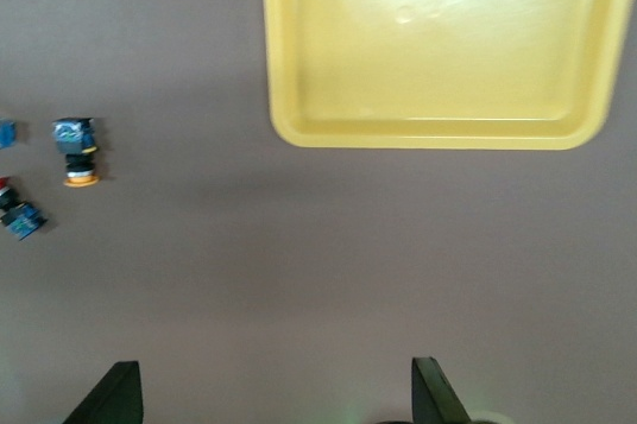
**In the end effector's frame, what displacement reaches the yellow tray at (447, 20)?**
153 mm to the right, 203 mm up, 314 mm forward

